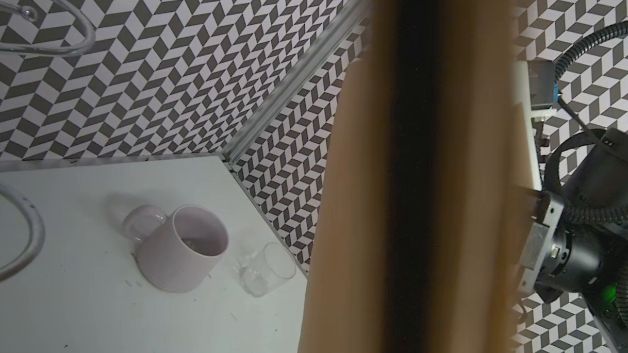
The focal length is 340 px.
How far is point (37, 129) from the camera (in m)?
0.450
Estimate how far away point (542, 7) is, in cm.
62.6
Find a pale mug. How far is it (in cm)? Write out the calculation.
Position in the image: (181, 257)
Edge pixels: (140, 206), (208, 273)
Size in pixels = sqrt((208 - 140)^2 + (273 - 206)^2) = 95 px
Actual size: about 13.1 cm
Distance from the camera = focal length * actual size / size in pixels = 340 * 13.1 / 95 = 46.9 cm
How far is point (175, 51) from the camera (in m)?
0.501
